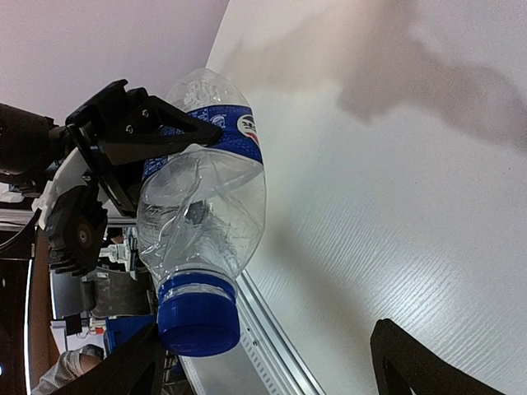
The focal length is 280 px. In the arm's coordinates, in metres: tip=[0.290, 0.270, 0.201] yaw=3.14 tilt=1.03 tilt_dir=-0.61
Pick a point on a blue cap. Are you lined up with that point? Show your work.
Blue cap: at (198, 322)
Going straight down, the gripper lands at: (447, 262)
Offset right in the image ~ -0.005 m
Offset up in the image ~ 0.011 m (as if seen from straight overhead; perspective puts the point's pixel below the landing spot)
Image right, in the arm's axes = (cos(yaw), sin(yaw)) = (cos(3.14), sin(3.14)) = (-1.000, 0.002)
Image up, in the arm's axes = (-sin(yaw), cos(yaw)) = (-0.002, -1.000)
Move = offset right * image right + offset up * image up = -0.005 * (-1.000, 0.002) + 0.011 * (-0.002, -1.000) = (0.005, -0.011) m
Goal = tip + move = (0.290, 0.270) + (0.005, -0.011) = (0.295, 0.259) m
Distance to move = sqrt(0.005**2 + (-0.011)**2) = 0.012 m
Lined up (within 0.02 m)? 0.012 < 0.02, so yes
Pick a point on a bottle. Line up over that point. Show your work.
Bottle: at (202, 210)
Going straight down, the gripper lands at: (447, 262)
Offset right in the image ~ -0.039 m
Offset up in the image ~ 0.050 m
Image right, in the arm's axes = (cos(yaw), sin(yaw)) = (cos(3.14), sin(3.14)) = (-1.000, 0.002)
Image up, in the arm's axes = (-sin(yaw), cos(yaw)) = (-0.002, -1.000)
Move = offset right * image right + offset up * image up = -0.039 * (-1.000, 0.002) + 0.050 * (-0.002, -1.000) = (0.039, -0.050) m
Goal = tip + move = (0.290, 0.270) + (0.039, -0.050) = (0.329, 0.220) m
Distance to move = sqrt(0.039**2 + (-0.050)**2) = 0.063 m
Lined up already (within 0.02 m)? 0.063 >= 0.02, so no
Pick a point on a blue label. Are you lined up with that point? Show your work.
Blue label: at (239, 140)
Going straight down, the gripper lands at: (447, 262)
Offset right in the image ~ -0.063 m
Offset up in the image ~ 0.093 m
Image right, in the arm's axes = (cos(yaw), sin(yaw)) = (cos(3.14), sin(3.14)) = (-1.000, 0.002)
Image up, in the arm's axes = (-sin(yaw), cos(yaw)) = (-0.002, -1.000)
Move = offset right * image right + offset up * image up = -0.063 * (-1.000, 0.002) + 0.093 * (-0.002, -1.000) = (0.063, -0.093) m
Goal = tip + move = (0.290, 0.270) + (0.063, -0.093) = (0.353, 0.177) m
Distance to move = sqrt(0.063**2 + (-0.093)**2) = 0.112 m
Lined up (within 0.02 m)? 0.112 >= 0.02, so no
